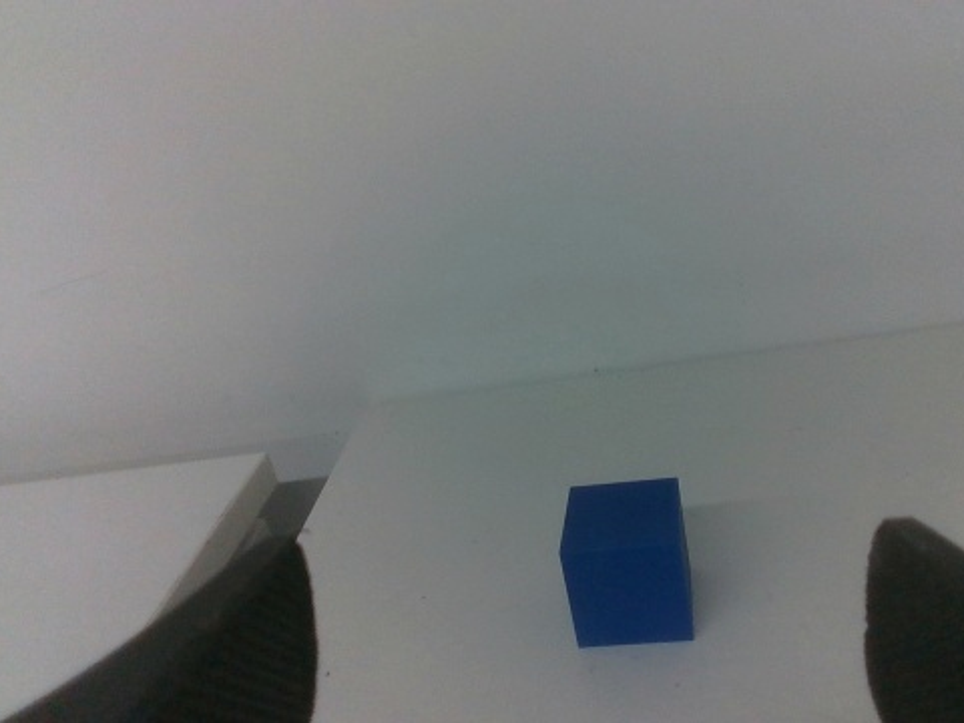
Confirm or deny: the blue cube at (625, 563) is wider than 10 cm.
no

